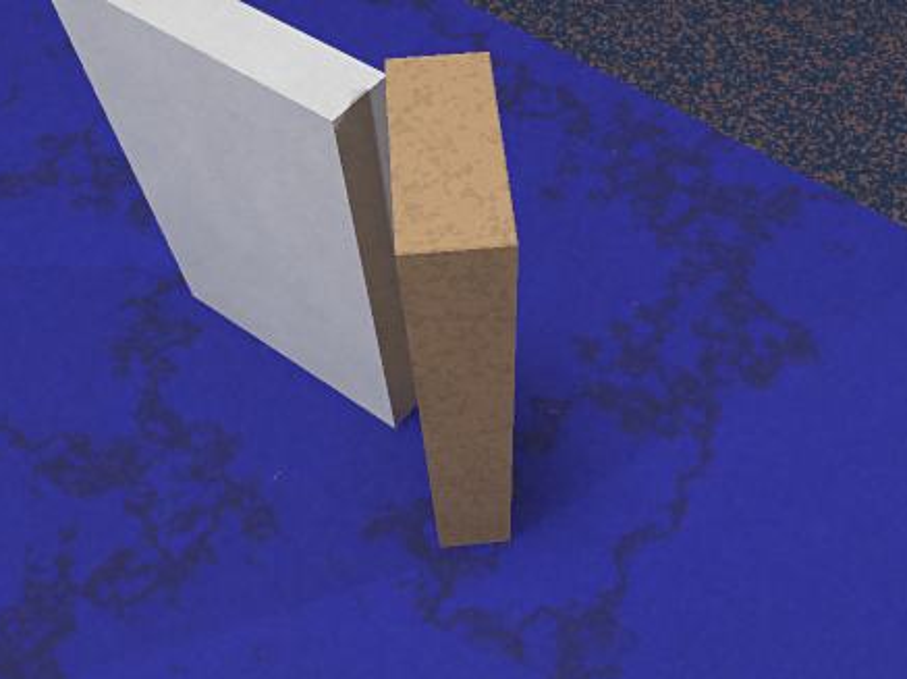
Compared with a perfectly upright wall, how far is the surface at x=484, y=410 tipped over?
0°.
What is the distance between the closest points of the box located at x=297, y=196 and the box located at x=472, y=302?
0.5 centimeters.
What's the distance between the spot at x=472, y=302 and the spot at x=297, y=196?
12.9 centimeters.
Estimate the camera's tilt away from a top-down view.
35°.
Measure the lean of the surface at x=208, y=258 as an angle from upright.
0°.
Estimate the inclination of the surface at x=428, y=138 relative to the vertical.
90°.
